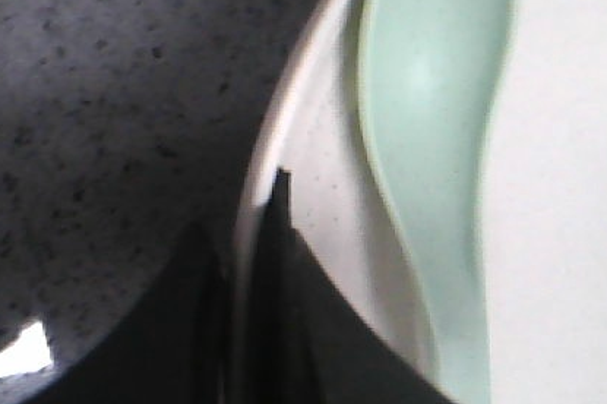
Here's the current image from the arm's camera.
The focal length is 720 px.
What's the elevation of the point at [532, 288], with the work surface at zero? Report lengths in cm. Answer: about 2.9 cm
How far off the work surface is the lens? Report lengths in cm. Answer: about 17.0 cm
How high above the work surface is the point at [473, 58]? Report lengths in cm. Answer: about 3.8 cm
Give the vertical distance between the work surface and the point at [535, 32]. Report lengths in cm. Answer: about 3.7 cm
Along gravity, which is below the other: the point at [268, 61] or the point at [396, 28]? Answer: the point at [268, 61]
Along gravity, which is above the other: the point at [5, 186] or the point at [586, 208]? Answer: the point at [586, 208]
